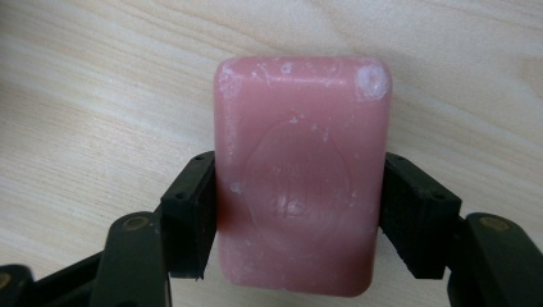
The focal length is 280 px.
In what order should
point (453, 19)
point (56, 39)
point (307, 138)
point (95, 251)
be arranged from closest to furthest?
1. point (307, 138)
2. point (453, 19)
3. point (56, 39)
4. point (95, 251)

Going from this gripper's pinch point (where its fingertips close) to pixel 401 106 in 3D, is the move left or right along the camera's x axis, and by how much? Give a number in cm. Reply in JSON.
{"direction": "right", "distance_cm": 4.0}

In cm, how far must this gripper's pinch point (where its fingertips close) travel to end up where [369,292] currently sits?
6.5

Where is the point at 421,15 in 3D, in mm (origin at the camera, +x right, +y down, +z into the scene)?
(53, -48, 97)

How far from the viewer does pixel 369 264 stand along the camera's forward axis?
81mm

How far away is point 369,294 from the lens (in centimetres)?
12.1

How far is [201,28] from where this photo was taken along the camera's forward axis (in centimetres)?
10.7

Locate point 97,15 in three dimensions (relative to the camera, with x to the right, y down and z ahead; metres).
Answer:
(-0.070, -0.056, 0.112)

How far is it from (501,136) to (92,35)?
163mm

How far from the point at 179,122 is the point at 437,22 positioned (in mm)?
103

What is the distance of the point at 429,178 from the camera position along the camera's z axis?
2.94 inches

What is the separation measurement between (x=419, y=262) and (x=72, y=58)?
14.7 cm

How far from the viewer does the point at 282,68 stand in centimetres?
7.1

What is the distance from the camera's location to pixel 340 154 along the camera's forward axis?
0.073 metres

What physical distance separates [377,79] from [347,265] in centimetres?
5.2

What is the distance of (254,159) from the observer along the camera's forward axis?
7.6 centimetres

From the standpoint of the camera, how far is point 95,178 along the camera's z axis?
12.7 cm

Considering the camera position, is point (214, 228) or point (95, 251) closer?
point (214, 228)

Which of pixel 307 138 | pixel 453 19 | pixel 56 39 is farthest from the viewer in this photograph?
pixel 56 39

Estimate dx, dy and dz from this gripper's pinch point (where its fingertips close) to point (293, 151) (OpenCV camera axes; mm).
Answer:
(-3, -7, -39)

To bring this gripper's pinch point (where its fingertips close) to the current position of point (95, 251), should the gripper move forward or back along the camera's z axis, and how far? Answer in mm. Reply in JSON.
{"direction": "forward", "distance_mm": 23}

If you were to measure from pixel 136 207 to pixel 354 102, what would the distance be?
0.354ft

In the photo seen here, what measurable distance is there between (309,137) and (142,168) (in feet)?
0.277

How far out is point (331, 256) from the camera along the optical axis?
3.14 inches

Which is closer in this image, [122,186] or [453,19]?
[453,19]

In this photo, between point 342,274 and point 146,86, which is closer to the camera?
point 342,274

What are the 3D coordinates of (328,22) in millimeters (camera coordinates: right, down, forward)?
(21, -48, 101)
